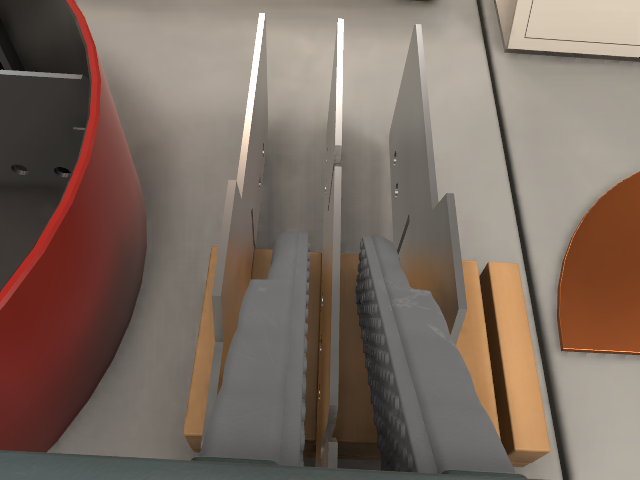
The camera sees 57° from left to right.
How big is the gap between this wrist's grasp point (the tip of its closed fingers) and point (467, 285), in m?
0.072

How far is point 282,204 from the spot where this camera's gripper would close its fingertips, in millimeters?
99

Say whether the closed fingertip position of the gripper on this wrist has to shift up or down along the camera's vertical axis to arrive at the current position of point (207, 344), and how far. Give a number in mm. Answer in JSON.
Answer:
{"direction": "down", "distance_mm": 31}

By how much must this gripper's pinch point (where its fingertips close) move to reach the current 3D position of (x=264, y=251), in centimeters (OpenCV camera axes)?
(-2.8, -0.4, 4.4)

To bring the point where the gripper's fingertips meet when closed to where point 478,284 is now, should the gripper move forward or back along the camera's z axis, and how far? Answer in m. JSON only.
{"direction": "forward", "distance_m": 0.042}

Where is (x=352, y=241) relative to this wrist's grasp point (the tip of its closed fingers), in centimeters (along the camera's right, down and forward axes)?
(1.2, -0.8, 8.3)

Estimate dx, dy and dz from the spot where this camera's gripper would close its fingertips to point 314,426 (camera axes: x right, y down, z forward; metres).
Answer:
(-0.007, 0.059, 0.006)

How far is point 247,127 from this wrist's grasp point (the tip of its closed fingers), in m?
0.061

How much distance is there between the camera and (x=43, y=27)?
0.287 m

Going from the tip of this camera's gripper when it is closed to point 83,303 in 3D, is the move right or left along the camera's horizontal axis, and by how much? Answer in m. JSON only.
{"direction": "left", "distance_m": 0.089}

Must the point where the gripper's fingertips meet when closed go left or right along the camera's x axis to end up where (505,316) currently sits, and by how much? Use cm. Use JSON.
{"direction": "right", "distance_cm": 7.2}

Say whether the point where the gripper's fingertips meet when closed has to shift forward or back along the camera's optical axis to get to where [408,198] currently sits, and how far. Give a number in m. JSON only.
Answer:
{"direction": "forward", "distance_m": 0.041}

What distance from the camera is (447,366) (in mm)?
123

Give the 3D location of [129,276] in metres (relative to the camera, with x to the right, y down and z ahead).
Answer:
(-0.082, 0.016, 0.252)

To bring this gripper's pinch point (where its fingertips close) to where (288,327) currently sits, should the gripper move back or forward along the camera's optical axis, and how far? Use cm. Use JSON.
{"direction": "back", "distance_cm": 7.3}

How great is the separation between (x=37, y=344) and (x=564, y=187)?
0.265 metres

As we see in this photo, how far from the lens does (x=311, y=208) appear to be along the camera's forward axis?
30.0cm

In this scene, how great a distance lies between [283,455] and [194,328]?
174 millimetres

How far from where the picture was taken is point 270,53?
14.21 inches

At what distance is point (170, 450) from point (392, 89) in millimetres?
233
